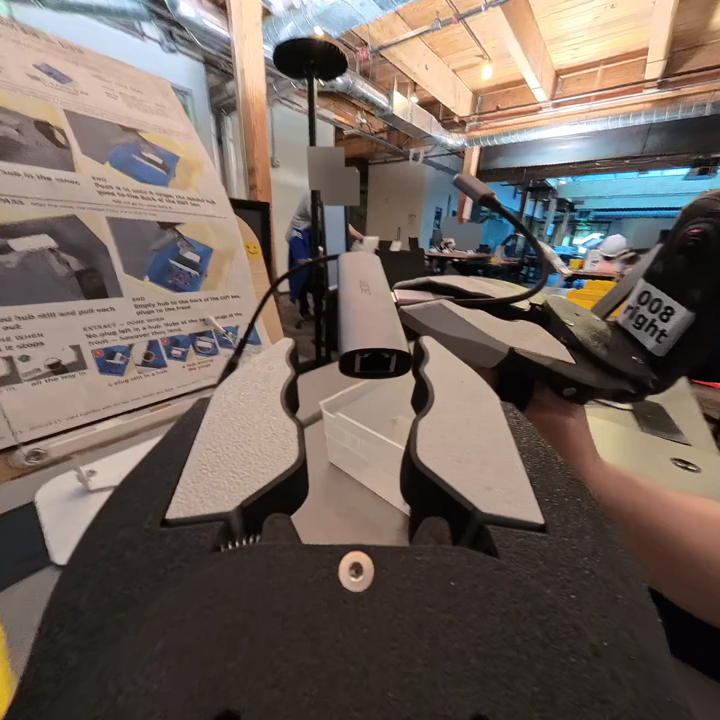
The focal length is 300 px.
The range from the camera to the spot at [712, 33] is 12 ft.
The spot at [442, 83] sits 15 ft from the camera.
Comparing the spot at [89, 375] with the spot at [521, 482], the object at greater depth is the spot at [89, 375].
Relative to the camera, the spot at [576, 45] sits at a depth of 13 ft.
